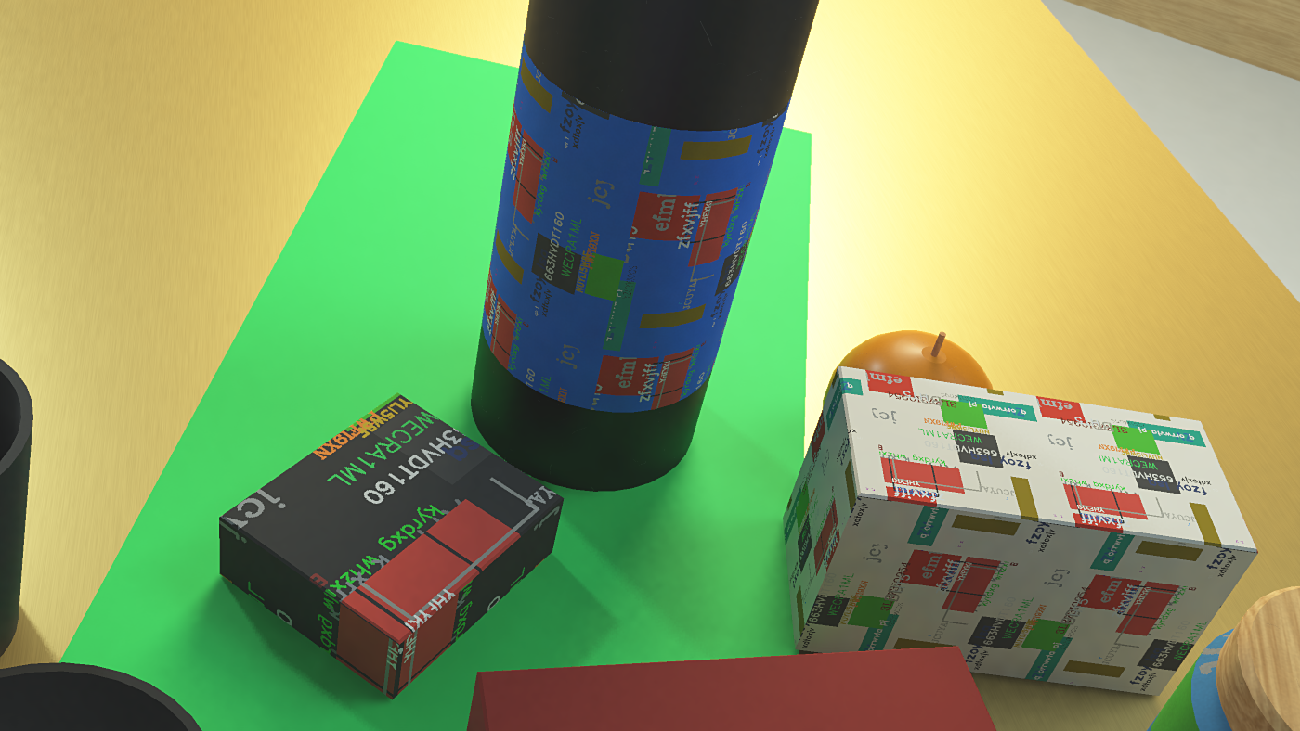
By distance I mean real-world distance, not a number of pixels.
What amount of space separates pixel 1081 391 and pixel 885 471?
21.9 centimetres

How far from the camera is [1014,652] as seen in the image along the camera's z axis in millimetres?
477

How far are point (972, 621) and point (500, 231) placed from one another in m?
0.205

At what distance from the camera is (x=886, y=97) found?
0.800 meters

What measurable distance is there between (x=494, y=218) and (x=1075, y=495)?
299 mm

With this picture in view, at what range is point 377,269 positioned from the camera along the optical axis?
1.940 ft

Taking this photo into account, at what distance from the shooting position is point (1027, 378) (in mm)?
621

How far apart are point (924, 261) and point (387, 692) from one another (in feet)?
1.179

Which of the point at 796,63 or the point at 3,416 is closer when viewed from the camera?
the point at 3,416

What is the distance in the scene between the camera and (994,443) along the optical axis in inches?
18.07

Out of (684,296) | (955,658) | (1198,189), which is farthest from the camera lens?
(1198,189)

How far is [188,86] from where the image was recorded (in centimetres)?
67.0

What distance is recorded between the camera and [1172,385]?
63.8 centimetres

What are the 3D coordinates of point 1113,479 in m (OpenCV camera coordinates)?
(0.151, 0.037, 0.457)

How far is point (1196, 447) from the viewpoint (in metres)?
0.478

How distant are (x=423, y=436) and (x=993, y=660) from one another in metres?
0.209

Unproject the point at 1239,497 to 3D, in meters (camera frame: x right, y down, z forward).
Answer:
(0.246, 0.055, 0.586)

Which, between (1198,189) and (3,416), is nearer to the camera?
(3,416)

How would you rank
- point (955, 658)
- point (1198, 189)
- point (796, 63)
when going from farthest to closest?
point (1198, 189)
point (796, 63)
point (955, 658)

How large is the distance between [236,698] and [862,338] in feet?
1.036

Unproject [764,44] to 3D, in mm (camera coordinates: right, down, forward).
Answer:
(33, -94, 408)

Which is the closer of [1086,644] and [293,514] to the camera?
[293,514]

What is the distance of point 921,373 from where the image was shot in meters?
0.510
